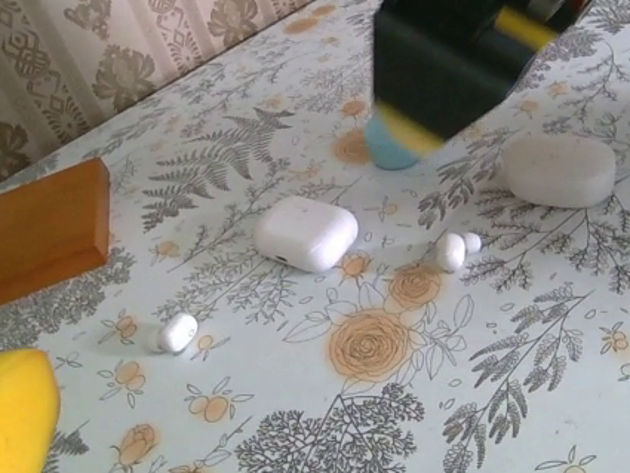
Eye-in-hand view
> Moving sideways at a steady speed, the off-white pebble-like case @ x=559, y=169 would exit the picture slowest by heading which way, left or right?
left
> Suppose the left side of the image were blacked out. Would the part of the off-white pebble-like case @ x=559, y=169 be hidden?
no
